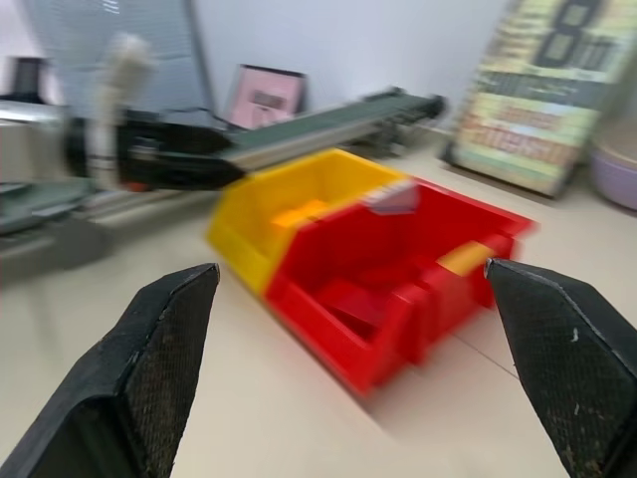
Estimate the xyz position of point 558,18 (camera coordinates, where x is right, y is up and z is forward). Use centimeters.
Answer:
(30.3, 27.4, 48.0)

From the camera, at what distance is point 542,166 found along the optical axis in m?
0.472

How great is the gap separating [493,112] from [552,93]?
72mm

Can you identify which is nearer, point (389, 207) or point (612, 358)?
point (612, 358)

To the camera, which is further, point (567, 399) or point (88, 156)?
point (88, 156)

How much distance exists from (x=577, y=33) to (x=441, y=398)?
47.0cm

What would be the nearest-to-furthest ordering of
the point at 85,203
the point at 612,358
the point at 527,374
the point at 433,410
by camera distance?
the point at 612,358 → the point at 527,374 → the point at 433,410 → the point at 85,203

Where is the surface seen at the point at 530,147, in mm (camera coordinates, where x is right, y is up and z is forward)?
(271, 115, 486)

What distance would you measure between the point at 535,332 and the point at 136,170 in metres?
0.293

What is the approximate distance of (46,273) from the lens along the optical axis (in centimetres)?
41.1

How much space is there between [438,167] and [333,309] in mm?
385

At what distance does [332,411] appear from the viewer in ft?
0.828

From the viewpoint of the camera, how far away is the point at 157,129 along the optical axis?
0.314 m

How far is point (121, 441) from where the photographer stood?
0.060m

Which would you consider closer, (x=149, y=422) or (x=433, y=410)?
(x=149, y=422)

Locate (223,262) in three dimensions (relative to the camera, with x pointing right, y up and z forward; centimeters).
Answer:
(-9.3, -2.3, 40.4)

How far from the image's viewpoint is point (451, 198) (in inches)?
13.03

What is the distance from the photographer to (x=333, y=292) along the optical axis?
1.014ft

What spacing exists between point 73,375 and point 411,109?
25.05 inches

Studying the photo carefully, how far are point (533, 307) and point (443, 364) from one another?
8.24 inches

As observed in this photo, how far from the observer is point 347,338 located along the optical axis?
0.801 feet

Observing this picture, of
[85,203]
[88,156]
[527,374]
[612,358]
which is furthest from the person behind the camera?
[85,203]

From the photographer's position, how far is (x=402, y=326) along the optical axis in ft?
0.771
